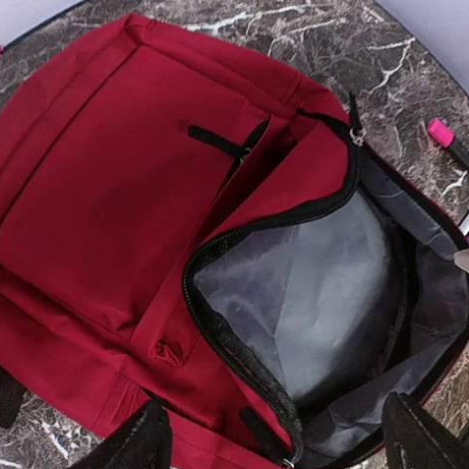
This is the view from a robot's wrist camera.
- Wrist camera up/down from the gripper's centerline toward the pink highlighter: up
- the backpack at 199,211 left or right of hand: left
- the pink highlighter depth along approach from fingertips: 0.339 meters
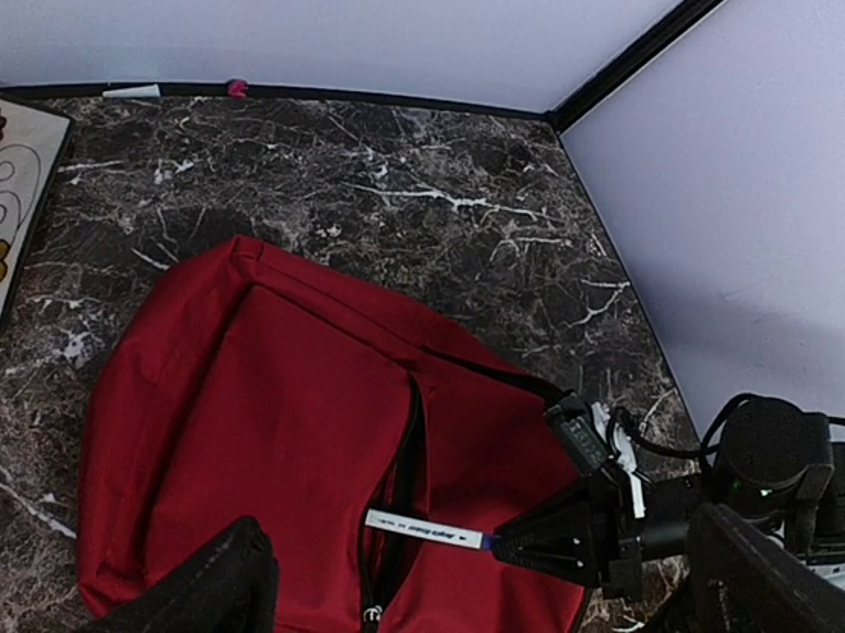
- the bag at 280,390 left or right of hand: left
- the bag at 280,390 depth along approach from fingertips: 0.216 meters
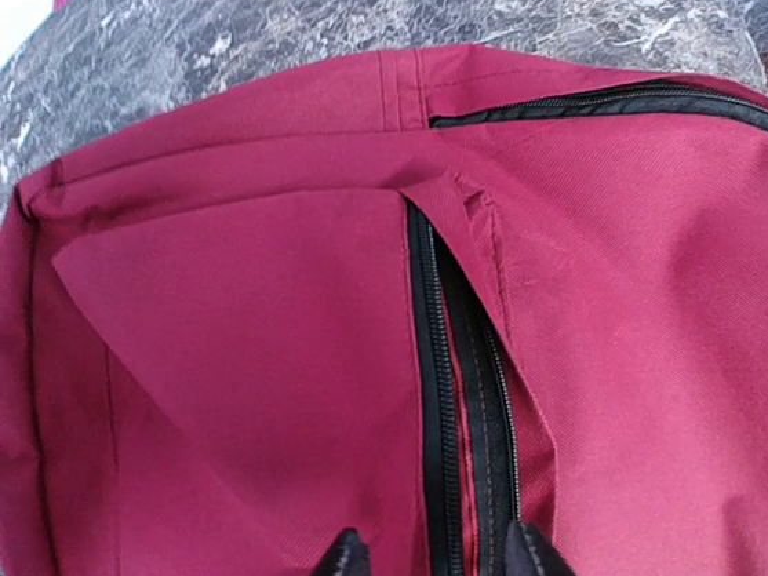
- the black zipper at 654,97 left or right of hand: right
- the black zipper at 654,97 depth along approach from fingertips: 0.109 meters
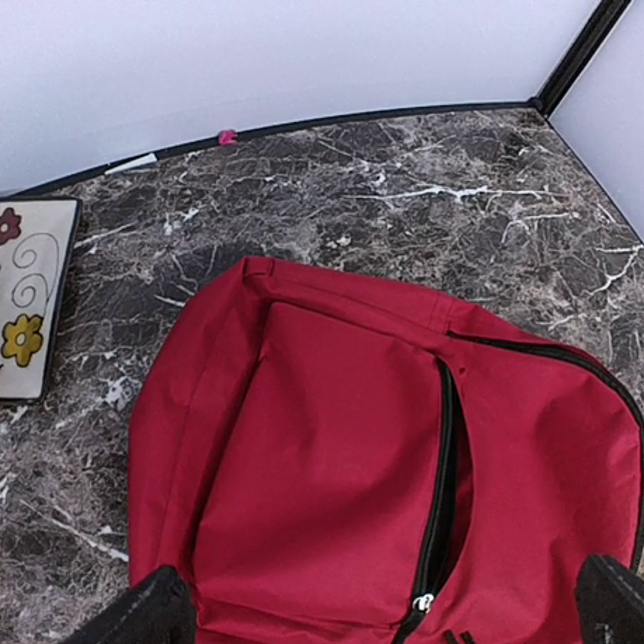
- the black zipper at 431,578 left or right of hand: right
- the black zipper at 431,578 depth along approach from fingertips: 0.144 meters
